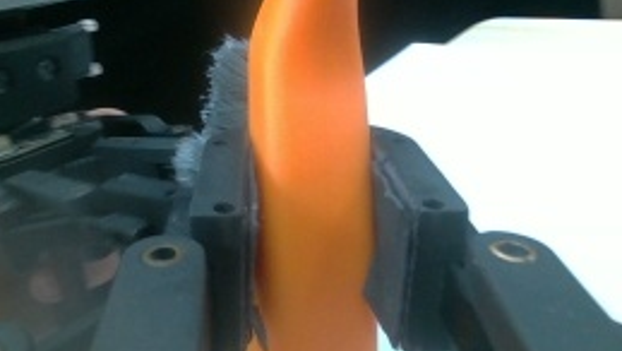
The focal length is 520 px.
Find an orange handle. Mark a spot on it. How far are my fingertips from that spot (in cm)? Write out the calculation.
Where the fingertips would meet: pixel (299, 178), depth ≈ 11.2 cm
Orange handle: pixel (315, 92), depth ≈ 8.5 cm
Forward = object depth - fingertip depth = 8.5 - 11.2 = -2.7 cm
Right of the fingertips ≈ 0.0 cm
Down from the fingertips ≈ -1.6 cm
Total distance = √(forward² + right² + down²) = √((-2.7)² + 0.0² + (-1.6)²) = 3.1 cm
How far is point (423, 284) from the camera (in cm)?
7.5
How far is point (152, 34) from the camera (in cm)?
116.4
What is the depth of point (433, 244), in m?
0.073
